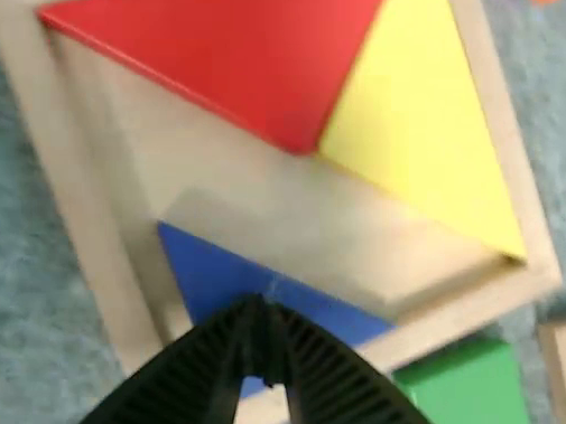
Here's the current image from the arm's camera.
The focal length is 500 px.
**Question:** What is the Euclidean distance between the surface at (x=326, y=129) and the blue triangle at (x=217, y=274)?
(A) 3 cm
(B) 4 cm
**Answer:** (B)

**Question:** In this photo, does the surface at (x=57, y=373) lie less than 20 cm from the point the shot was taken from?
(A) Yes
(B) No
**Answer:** (A)

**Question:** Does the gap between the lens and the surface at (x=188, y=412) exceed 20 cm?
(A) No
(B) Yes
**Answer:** (A)

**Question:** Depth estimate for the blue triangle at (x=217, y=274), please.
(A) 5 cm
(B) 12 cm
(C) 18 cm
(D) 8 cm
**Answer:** (B)

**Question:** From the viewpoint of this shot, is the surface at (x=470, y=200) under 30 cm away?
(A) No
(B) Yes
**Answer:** (B)

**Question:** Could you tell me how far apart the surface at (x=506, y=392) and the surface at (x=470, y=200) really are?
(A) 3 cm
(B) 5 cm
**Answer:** (B)

